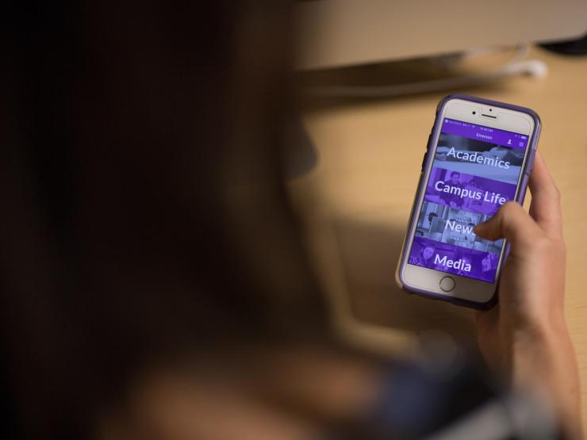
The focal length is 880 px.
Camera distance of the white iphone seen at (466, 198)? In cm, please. 61.8
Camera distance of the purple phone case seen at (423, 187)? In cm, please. 62.2
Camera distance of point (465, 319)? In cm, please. 62.4
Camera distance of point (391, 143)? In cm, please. 70.3
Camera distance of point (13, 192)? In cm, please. 35.1
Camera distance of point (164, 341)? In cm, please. 37.9
